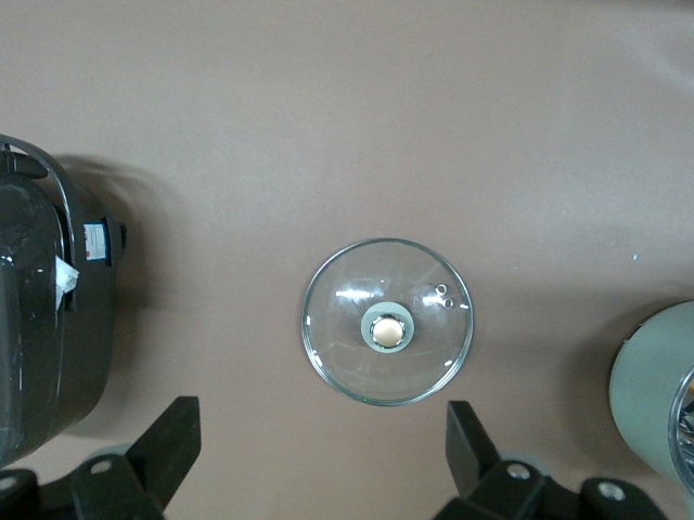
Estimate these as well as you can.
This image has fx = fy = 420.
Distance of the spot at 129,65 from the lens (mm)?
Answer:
586 mm
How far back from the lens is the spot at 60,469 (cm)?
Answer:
64.0 cm
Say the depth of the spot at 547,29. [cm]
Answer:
55.5 cm
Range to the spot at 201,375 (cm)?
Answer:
61.7 cm
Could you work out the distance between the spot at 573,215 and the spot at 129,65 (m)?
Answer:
0.651 m
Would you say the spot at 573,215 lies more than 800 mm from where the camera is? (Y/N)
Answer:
N
